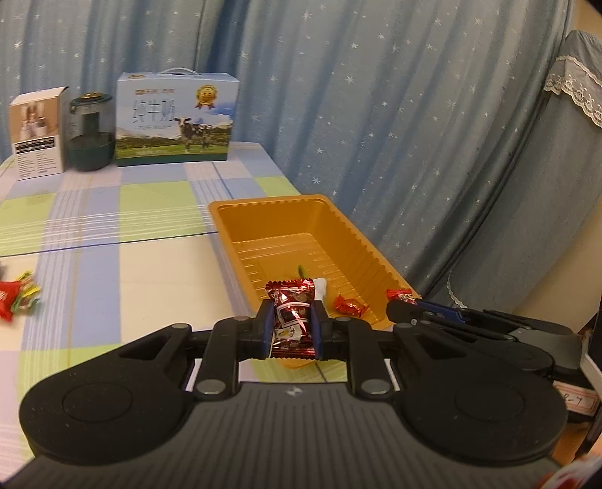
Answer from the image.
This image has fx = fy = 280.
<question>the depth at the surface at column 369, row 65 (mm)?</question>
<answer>~736 millimeters.</answer>
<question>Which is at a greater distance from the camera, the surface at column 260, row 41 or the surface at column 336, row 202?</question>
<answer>The surface at column 336, row 202.</answer>
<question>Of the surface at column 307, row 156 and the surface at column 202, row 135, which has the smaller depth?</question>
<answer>The surface at column 202, row 135.</answer>
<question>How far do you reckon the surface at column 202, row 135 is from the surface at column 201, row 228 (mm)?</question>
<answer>~272 millimeters.</answer>
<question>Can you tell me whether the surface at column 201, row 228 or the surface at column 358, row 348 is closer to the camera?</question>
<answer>The surface at column 358, row 348.</answer>
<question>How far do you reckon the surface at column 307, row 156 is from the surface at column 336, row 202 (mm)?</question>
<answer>~227 millimeters.</answer>
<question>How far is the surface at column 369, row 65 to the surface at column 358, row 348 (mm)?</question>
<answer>~894 millimeters.</answer>
